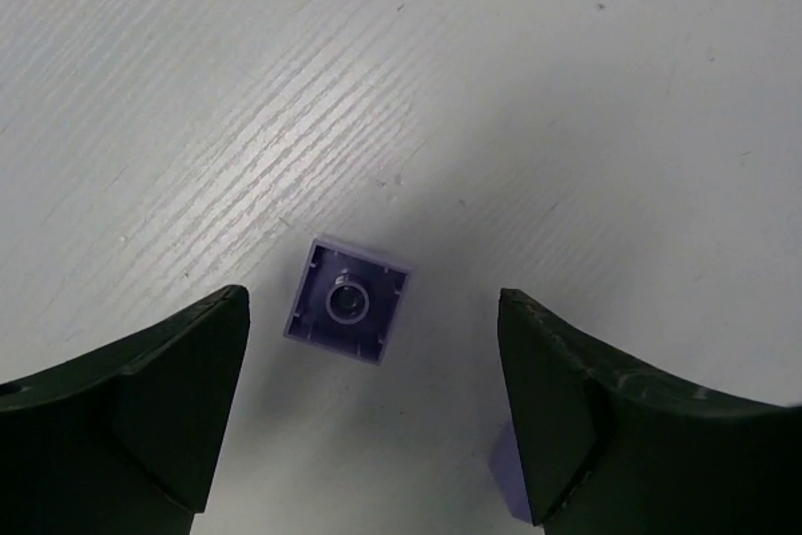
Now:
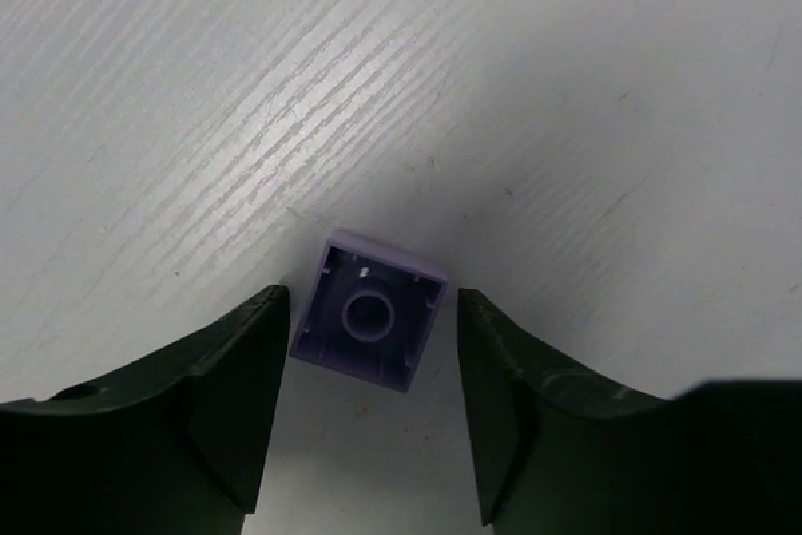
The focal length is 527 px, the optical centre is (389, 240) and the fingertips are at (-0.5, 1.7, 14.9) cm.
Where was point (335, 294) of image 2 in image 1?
[320, 285]
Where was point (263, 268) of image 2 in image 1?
[259, 268]
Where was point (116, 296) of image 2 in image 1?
[134, 294]
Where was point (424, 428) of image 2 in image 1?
[398, 404]
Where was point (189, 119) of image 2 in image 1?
[197, 146]
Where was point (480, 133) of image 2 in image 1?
[437, 154]
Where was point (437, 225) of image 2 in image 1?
[405, 229]
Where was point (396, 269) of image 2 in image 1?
[370, 263]
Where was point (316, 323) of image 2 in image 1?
[305, 308]
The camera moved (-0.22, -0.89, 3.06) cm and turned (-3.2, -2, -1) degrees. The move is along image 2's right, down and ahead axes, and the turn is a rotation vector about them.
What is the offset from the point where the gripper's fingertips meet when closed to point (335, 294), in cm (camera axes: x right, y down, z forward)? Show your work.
Match in image 1: (320, 285)
Lens distortion: small
Without the rotation = (320, 285) rotated by (3.2, 2, 1) degrees = (338, 254)
Disparity in y = 254 - 294 = -40 px
Pixels from centre = 254 - 240 = 14 px
Depth = (focal length × move down - pixels from centre × move ahead) / disparity = (527 × (-0.89) - 14 × 3.06) / (-40) = (-469.03 - 42.84) / (-40) = -511.87 / (-40) = 12.8 cm
Right of the camera = (x - centre x) × depth / focal length = (335 - 389) × 12.8 / 527 = -1.3 cm
Down from the camera = (y - centre y) × depth / focal length = (294 - 240) × 12.8 / 527 = 1.3 cm
From the fingertips = (right, down, depth) - fingertips = (-1.3, 1.3, 12.8) - (-0.5, 1.7, 14.9) = (-0.8, -0.4, -2.1) cm
Would closing now pinch that exact spot? no
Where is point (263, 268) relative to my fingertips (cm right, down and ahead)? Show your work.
Match in image 1: (259, 268)
Lens distortion: small
Without the rotation = (259, 268) rotated by (3.2, 2, 1) degrees = (278, 236)
Disparity in y = 236 - 268 = -32 px
Pixels from centre = 236 - 240 = -4 px
Depth = (focal length × move down - pixels from centre × move ahead) / disparity = (527 × (-0.89) - (-4) × 3.06) / (-32) = (-469.03 - (-12.24)) / (-32) = -456.79 / (-32) = 14.3 cm
Right of the camera = (x - centre x) × depth / focal length = (263 - 389) × 14.3 / 527 = -3.4 cm
Down from the camera = (y - centre y) × depth / focal length = (268 - 240) × 14.3 / 527 = 0.8 cm
From the fingertips = (right, down, depth) - fingertips = (-3.4, 0.8, 14.3) - (-0.5, 1.7, 14.9) = (-2.9, -0.9, -0.6) cm
Would closing now pinch that exact spot? maybe
